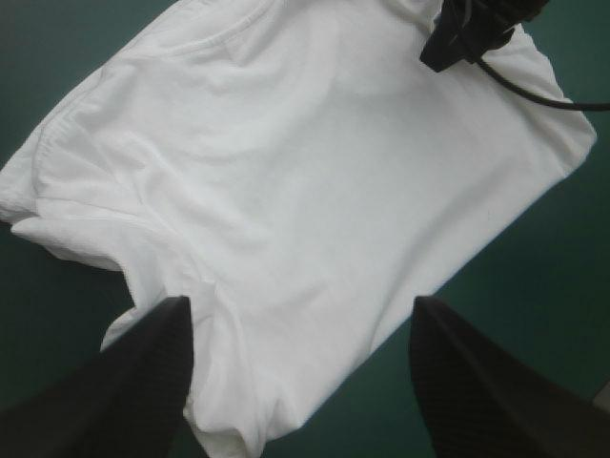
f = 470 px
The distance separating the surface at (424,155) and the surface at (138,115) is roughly 9 in.
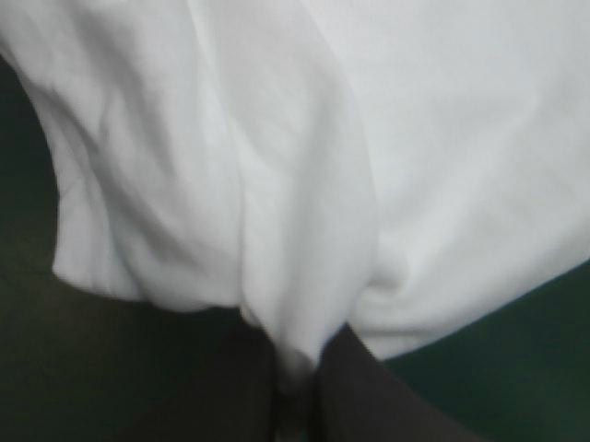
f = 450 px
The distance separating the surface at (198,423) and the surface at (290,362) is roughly 1 in.
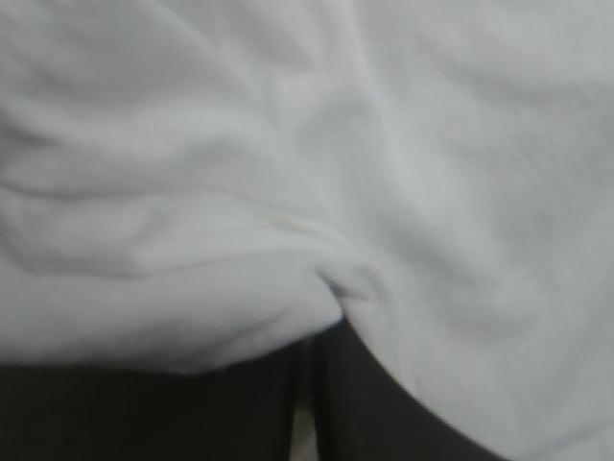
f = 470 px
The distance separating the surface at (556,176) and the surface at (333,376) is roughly 4 in.
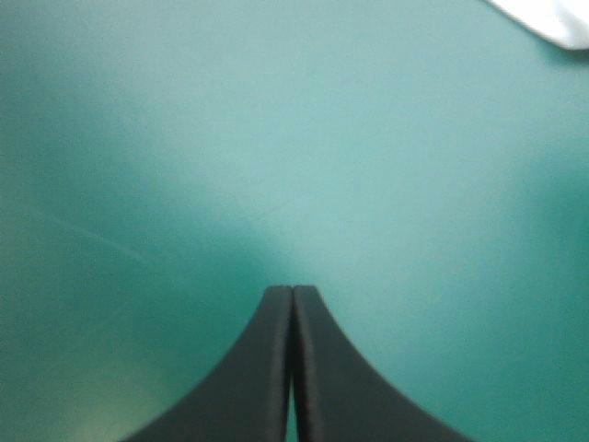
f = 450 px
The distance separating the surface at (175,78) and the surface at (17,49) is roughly 3 in.
